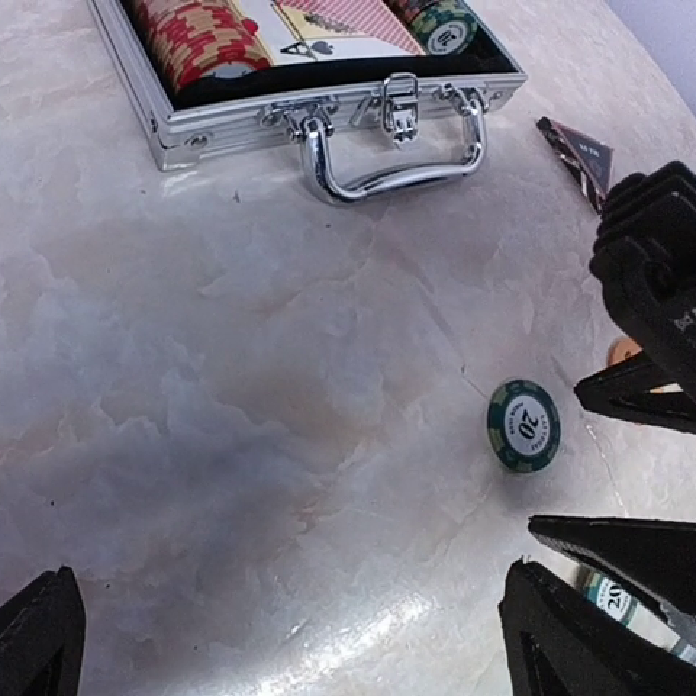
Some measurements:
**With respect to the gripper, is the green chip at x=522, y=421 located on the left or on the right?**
Right for the green chip at x=522, y=421.

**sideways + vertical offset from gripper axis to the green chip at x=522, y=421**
Go 3.9 in right and 1.1 in down.

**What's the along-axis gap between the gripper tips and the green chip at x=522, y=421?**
Still 4.0 in.

